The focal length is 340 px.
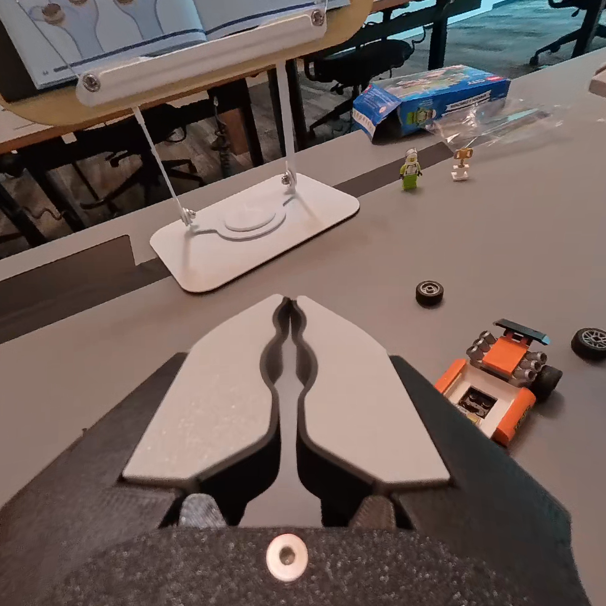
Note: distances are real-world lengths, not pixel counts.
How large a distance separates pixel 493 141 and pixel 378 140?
160mm

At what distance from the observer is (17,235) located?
198.7 cm

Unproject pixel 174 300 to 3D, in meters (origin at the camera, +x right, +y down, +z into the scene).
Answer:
(-0.128, -0.001, 0.333)

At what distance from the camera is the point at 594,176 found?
1.236 ft

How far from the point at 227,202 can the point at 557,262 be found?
373 mm

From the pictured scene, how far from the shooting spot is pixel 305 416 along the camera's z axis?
75 millimetres

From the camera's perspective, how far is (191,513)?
54 millimetres

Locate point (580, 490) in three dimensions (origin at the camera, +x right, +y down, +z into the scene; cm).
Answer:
(13.9, 9.6, 17.0)

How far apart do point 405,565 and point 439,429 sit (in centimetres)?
3.2

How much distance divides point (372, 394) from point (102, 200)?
2.693 meters

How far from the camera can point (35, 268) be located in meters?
0.426

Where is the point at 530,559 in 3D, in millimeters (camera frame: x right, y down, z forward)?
(35, 40, 52)

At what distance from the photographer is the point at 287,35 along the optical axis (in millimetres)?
298

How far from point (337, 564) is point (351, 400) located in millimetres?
37

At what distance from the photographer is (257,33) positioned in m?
0.287

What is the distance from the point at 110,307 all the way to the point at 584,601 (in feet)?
1.253

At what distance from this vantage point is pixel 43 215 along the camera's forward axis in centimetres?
243.4

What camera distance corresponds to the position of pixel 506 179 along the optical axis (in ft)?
1.313
